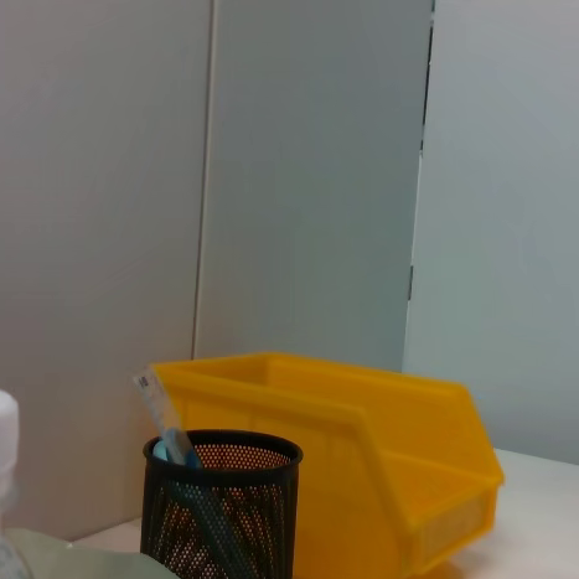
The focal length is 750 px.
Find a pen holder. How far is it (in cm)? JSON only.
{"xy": [218, 521], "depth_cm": 36.1}
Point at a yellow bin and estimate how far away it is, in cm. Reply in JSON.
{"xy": [389, 420], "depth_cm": 57.5}
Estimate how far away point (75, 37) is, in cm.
49.2
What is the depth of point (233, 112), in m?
0.630
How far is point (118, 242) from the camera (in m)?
0.537
